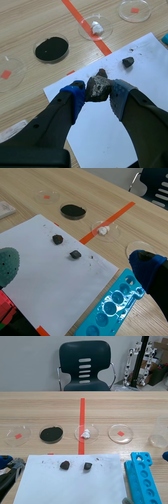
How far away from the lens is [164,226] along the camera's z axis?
0.47 m

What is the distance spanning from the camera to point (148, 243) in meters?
0.41

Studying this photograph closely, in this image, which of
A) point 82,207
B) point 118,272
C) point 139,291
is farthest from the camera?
point 82,207

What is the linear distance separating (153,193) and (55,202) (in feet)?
3.01

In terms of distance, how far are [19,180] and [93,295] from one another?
54.5 cm

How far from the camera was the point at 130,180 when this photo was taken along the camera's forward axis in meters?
1.08

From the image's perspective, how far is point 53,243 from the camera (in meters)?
0.37

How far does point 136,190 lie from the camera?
3.717 ft

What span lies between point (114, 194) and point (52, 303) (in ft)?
1.62

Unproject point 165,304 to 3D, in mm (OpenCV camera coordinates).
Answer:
(48, 31, 79)

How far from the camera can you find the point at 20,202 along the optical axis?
46.6cm

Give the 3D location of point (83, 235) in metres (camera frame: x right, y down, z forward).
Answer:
(-0.001, -0.049, 0.401)

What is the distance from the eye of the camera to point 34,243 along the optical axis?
364 mm

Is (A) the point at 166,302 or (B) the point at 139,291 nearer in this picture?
(A) the point at 166,302

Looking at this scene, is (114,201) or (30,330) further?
(114,201)

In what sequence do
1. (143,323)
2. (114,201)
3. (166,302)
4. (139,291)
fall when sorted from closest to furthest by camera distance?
(166,302) < (139,291) < (143,323) < (114,201)

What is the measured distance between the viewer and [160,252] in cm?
39.1

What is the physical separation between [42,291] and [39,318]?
5.4 centimetres

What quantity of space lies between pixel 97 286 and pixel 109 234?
0.577 feet

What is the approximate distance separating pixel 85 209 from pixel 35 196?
191 mm

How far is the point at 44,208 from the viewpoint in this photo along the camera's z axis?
0.46 metres

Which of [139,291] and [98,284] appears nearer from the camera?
[139,291]

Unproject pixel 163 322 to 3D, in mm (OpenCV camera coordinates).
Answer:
(161, 145, 273)
